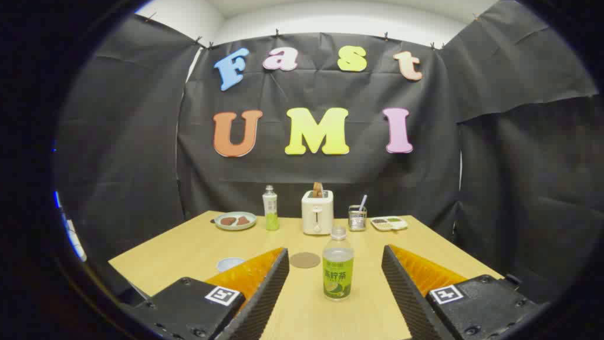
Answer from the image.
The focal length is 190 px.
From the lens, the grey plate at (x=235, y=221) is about 81.4 centimetres away.
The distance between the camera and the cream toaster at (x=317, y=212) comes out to 69.7 centimetres.
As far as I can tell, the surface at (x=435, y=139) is 90.5 centimetres from the camera.
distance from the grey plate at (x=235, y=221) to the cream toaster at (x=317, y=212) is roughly 39.7 centimetres
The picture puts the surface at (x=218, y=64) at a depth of 105.6 centimetres.
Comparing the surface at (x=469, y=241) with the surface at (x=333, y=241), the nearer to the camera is the surface at (x=333, y=241).
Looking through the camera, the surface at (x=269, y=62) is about 102.3 centimetres away.
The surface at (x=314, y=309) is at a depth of 27.4 centimetres.
